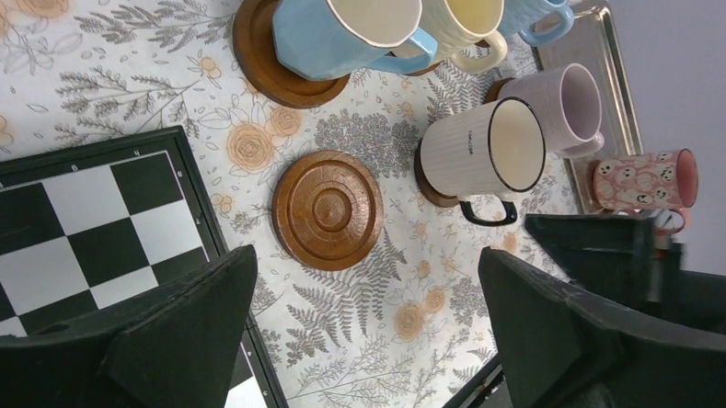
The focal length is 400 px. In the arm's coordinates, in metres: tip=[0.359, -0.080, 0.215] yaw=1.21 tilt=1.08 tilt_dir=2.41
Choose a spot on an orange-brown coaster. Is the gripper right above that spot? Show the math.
Orange-brown coaster: pixel (328, 209)
Where the gripper would land: (230, 252)
Gap right in the picture ≈ 0.085 m
Gap up in the picture ≈ 0.038 m
Picture right, in the arm's axes = (cos(yaw), sin(yaw)) = (cos(1.21), sin(1.21)) = (0.353, 0.936)
Picture up, in the arm's axes = (-sin(yaw), cos(yaw)) = (-0.936, 0.353)
Move = gap right × picture right + gap up × picture up = 0.085 × (0.353, 0.936) + 0.038 × (-0.936, 0.353) = (-0.006, 0.093) m
New position = tip + move = (0.359, -0.080) + (-0.006, 0.093) = (0.353, 0.013) m
Distance to move = √((-0.006)² + 0.093²) = 0.093 m
Lined up (within 0.02 m)? 0.093 ≥ 0.02, so no
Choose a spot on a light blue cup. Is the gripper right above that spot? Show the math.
Light blue cup: pixel (342, 23)
Where the gripper would land: (230, 252)
Gap right in the picture ≈ 0.030 m
Gap up in the picture ≈ 0.142 m
Picture right, in the arm's axes = (cos(yaw), sin(yaw)) = (cos(1.21), sin(1.21)) = (0.353, 0.936)
Picture up, in the arm's axes = (-sin(yaw), cos(yaw)) = (-0.936, 0.353)
Move = gap right × picture right + gap up × picture up = 0.030 × (0.353, 0.936) + 0.142 × (-0.936, 0.353) = (-0.122, 0.078) m
New position = tip + move = (0.359, -0.080) + (-0.122, 0.078) = (0.237, -0.002) m
Distance to move = √((-0.122)² + 0.078²) = 0.145 m
Lined up (within 0.02 m)? 0.145 ≥ 0.02, so no
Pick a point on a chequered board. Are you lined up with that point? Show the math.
Chequered board: pixel (98, 232)
Where the gripper would land: (230, 252)
Gap right in the picture ≈ -0.088 m
Gap up in the picture ≈ 0.014 m
Picture right, in the arm's axes = (cos(yaw), sin(yaw)) = (cos(1.21), sin(1.21)) = (0.353, 0.936)
Picture up, in the arm's axes = (-sin(yaw), cos(yaw)) = (-0.936, 0.353)
Move = gap right × picture right + gap up × picture up = -0.088 × (0.353, 0.936) + 0.014 × (-0.936, 0.353) = (-0.044, -0.077) m
New position = tip + move = (0.359, -0.080) + (-0.044, -0.077) = (0.315, -0.157) m
Distance to move = √((-0.044)² + (-0.077)²) = 0.089 m
Lined up (within 0.02 m)? 0.089 ≥ 0.02, so no
